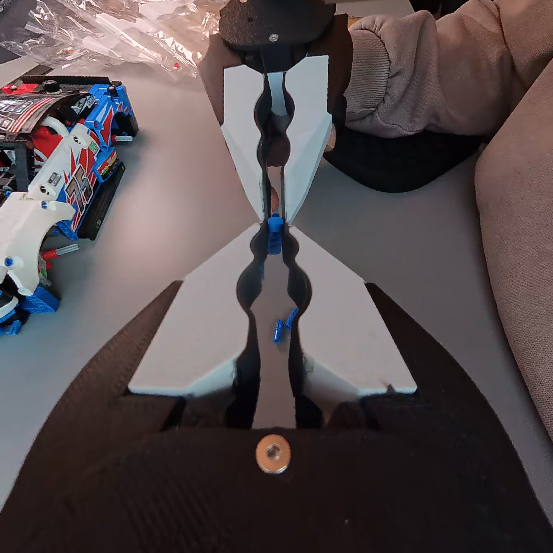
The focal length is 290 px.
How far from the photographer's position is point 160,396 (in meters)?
0.065

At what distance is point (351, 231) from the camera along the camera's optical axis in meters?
0.249

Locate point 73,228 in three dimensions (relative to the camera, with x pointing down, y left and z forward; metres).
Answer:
(-0.039, 0.161, 0.227)

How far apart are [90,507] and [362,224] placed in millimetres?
245

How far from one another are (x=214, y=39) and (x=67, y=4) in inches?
14.52

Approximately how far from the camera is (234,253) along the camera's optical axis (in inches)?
4.32

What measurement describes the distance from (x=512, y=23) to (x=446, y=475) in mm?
377

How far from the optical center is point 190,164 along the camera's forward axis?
29.5 centimetres

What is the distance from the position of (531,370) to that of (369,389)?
0.589 ft

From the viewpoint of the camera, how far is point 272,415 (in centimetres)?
17.2

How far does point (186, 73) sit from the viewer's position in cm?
37.1

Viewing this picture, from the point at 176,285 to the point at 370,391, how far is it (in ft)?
0.209

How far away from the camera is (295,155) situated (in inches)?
5.96

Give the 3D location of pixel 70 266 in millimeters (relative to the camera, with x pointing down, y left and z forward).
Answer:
(-9, 158, 223)

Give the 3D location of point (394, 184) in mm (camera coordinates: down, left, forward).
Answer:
(-89, -111, 268)

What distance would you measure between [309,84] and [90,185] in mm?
204

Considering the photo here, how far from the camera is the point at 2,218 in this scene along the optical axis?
0.607 ft

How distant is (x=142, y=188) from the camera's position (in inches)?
10.73
